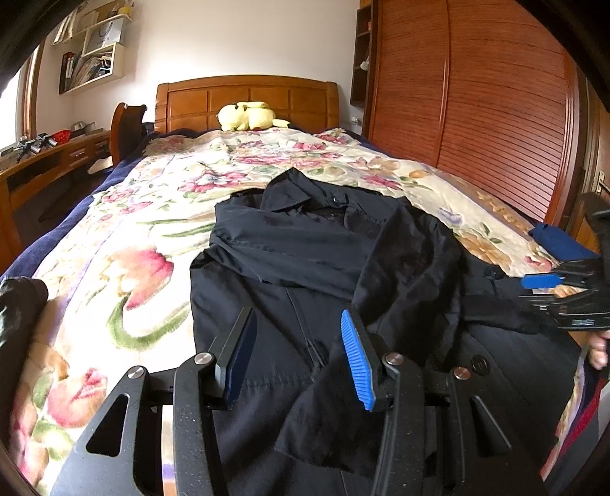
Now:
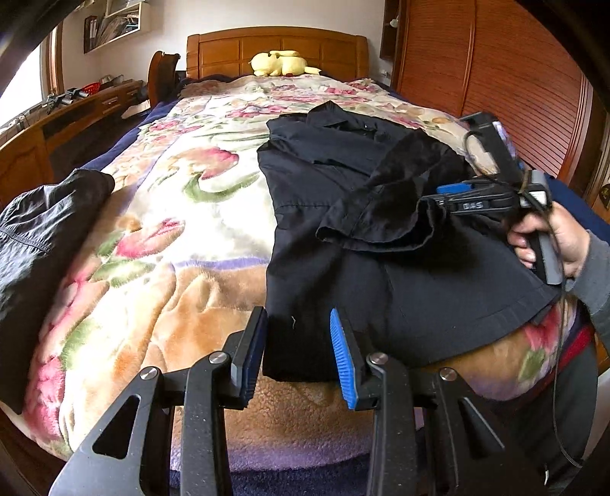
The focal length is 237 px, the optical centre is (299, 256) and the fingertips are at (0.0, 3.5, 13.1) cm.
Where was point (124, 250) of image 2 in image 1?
[53, 411]
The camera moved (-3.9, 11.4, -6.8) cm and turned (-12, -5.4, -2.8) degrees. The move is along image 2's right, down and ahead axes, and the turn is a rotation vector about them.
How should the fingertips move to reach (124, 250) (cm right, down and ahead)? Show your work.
Same point in image 1: (53, 411)
Lens distortion: too large to triangulate
Depth ≈ 19.9 cm
Right of the camera ≈ -18.5 cm
Down from the camera ≈ -0.6 cm
From the fingertips = (right, down, depth) - fingertips = (-18.5, -0.6, 19.9) - (0.0, 3.5, 13.1) = (-18.5, -4.1, 6.8) cm
Would closing now pinch that exact spot? no
